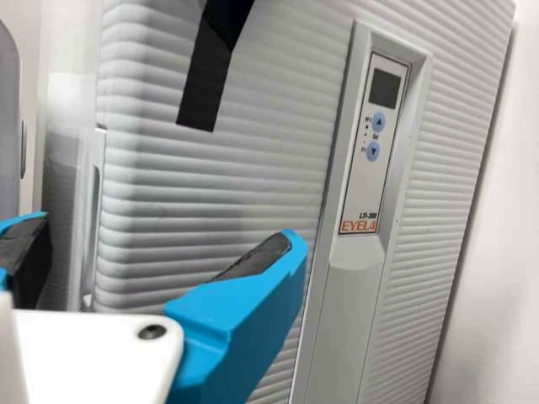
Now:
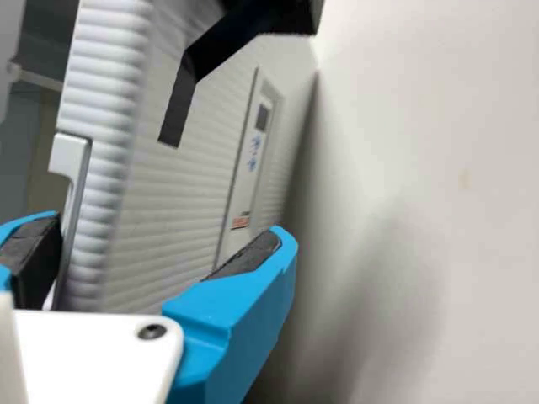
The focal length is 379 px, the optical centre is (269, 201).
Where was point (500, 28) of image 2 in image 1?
out of view
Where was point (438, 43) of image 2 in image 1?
out of view
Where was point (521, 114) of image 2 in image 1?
out of view
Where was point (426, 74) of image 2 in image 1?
out of view
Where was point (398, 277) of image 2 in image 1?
out of view
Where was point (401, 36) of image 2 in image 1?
out of view
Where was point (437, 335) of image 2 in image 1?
out of view
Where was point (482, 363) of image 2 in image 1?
out of view
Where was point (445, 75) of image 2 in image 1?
out of view
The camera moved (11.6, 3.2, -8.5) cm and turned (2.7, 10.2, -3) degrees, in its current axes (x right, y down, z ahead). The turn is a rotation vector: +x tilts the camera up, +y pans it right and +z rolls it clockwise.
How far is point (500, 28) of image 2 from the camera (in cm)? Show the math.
In image 1: out of view, so can't triangulate
Estimated depth ≈ 41.7 cm
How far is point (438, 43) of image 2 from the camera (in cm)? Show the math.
In image 1: out of view, so can't triangulate
Estimated depth ≈ 44.0 cm
